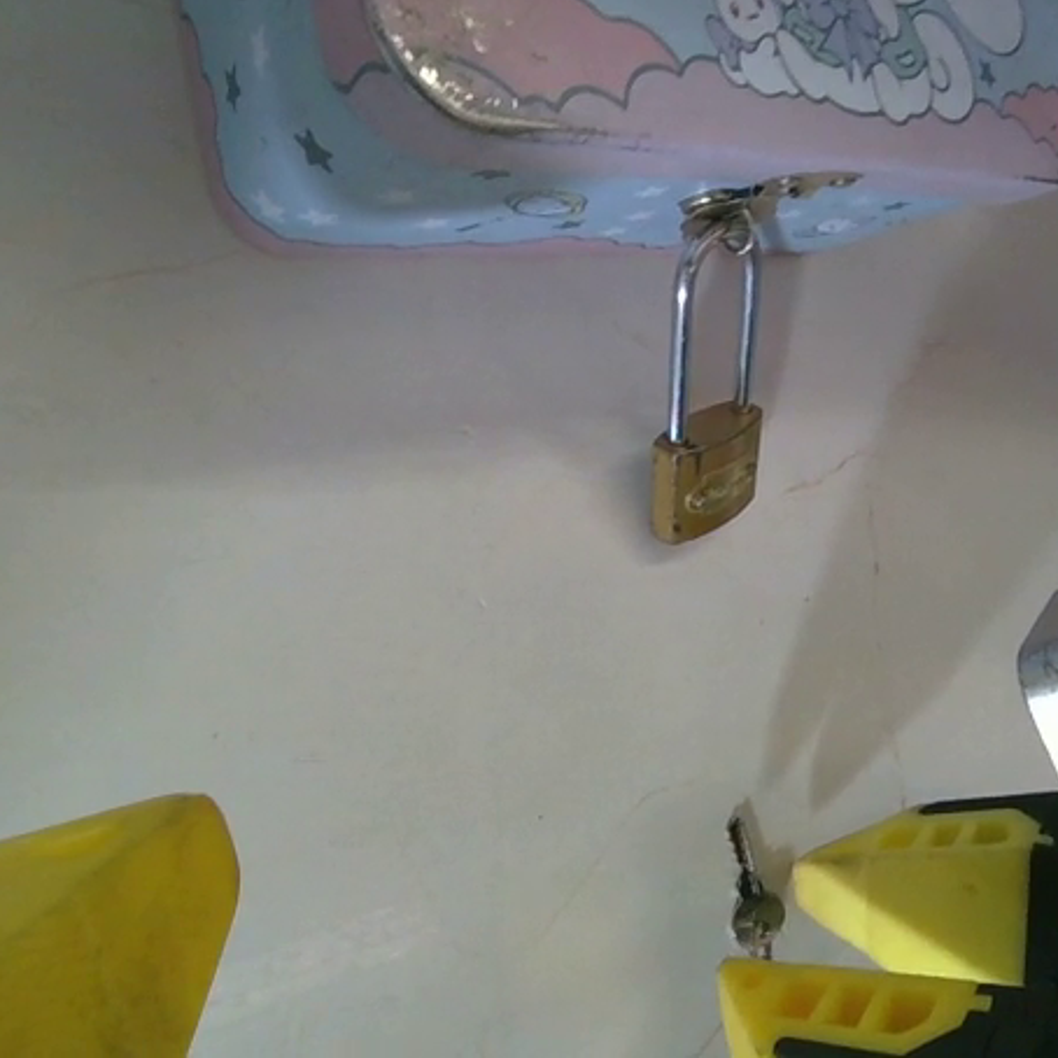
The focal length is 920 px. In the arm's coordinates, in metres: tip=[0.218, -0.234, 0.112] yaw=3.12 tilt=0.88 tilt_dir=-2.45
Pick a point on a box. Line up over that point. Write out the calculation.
Box: at (618, 103)
Spot straight below the gripper: (313, 724)
Offset right in the picture ≈ 0.010 m
Offset up in the picture ≈ 0.091 m
Picture right, in the arm's axes = (cos(yaw), sin(yaw)) = (cos(3.12), sin(3.12)) = (-1.000, 0.022)
Picture up, in the arm's axes = (-sin(yaw), cos(yaw)) = (-0.022, -1.000)
Move = offset right · picture right + offset up · picture up = 0.010 · (-1.000, 0.022) + 0.091 · (-0.022, -1.000) = (-0.012, -0.091) m
Target = tip + move = (0.218, -0.234) + (-0.012, -0.091) = (0.206, -0.325) m
Length of the move = √((-0.012)² + (-0.091)²) = 0.092 m
Already lined up (within 0.02 m)? 0.092 ≥ 0.02, so no
